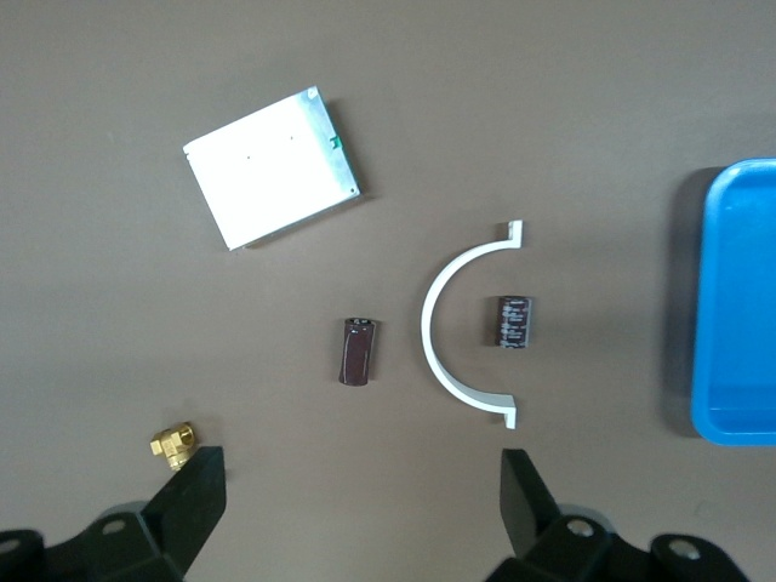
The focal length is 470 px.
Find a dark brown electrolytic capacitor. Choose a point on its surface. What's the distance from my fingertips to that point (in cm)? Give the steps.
Where the fingertips would meet: pixel (362, 473), depth ≈ 16.4 cm
Dark brown electrolytic capacitor: pixel (359, 330), depth ≈ 44.8 cm
Forward = object depth - fingertip depth = 44.8 - 16.4 = 28.4 cm
Right of the fingertips ≈ -2.0 cm
Down from the fingertips ≈ -3.0 cm
Distance = sqrt(forward^2 + right^2 + down^2) = sqrt(28.4^2 + (-2.0)^2 + (-3.0)^2) = 28.6 cm
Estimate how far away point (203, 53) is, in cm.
43.3
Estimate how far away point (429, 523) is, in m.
0.500
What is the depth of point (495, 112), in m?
0.431
